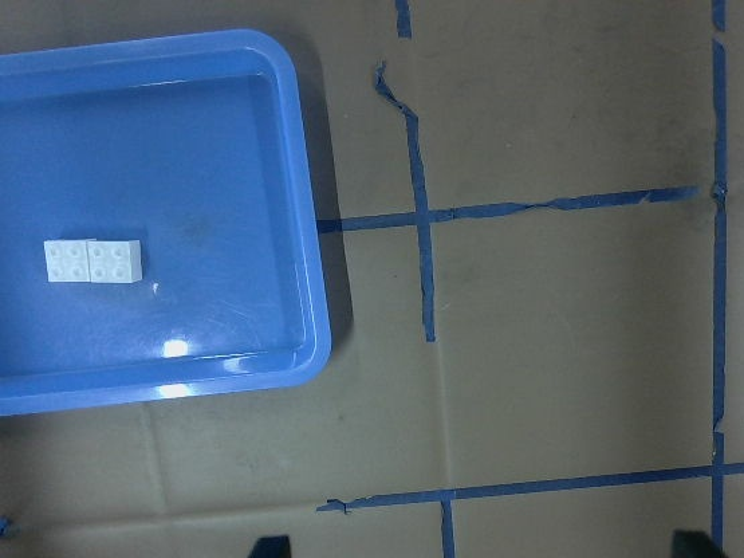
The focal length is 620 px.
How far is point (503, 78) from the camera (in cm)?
47.6
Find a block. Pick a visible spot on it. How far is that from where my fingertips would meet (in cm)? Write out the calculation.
Where the fingertips would meet: at (478, 550), depth ≈ 16.0 cm
Block: at (114, 260), depth ≈ 47.8 cm
Forward = object depth − fingertip depth = 47.8 − 16.0 = 31.8 cm
Right of the fingertips ≈ -26.0 cm
Down from the fingertips ≈ -10.4 cm
Straight-line distance = √(forward² + right² + down²) = √(31.8² + (-26.0)² + (-10.4)²) = 42.4 cm
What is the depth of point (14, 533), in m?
0.543
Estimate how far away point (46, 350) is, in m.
0.511
